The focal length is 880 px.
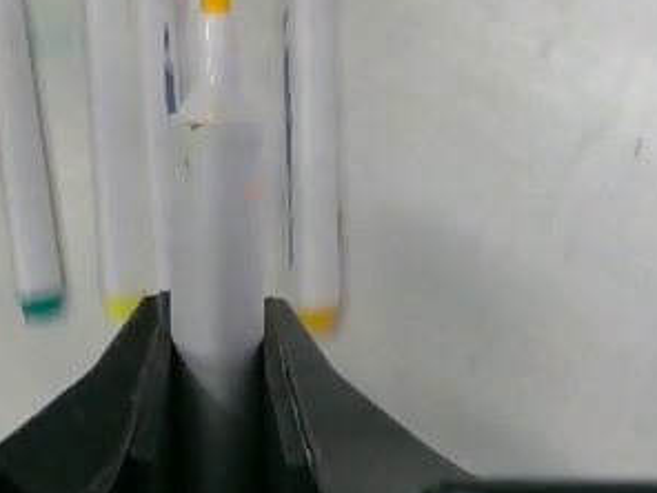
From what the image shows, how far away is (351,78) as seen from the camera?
0.750ft

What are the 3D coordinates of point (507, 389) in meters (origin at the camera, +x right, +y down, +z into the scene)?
(0.045, 0.036, 0.233)

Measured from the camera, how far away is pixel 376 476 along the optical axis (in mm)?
80

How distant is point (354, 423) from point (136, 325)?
0.152 feet

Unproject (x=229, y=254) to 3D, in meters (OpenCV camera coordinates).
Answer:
(-0.013, 0.001, 0.115)

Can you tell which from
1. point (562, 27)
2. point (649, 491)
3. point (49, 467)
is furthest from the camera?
point (562, 27)

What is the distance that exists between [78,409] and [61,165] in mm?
157

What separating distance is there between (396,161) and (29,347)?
116 millimetres

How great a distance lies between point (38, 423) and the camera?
91mm

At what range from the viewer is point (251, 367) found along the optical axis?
0.389ft

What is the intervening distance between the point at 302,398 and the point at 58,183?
161 mm

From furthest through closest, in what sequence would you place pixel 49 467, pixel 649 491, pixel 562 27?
1. pixel 562 27
2. pixel 49 467
3. pixel 649 491

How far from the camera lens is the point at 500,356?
0.232 metres

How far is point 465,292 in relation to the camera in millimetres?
231

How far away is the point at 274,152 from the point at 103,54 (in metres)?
0.055

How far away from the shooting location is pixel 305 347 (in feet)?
0.394

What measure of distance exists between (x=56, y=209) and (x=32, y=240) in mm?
11

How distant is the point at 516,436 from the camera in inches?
9.19

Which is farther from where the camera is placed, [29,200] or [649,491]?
[29,200]

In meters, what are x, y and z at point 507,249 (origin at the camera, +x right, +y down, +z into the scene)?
(0.045, 0.000, 0.229)

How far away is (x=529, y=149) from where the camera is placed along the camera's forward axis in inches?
8.90

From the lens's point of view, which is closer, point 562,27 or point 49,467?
point 49,467
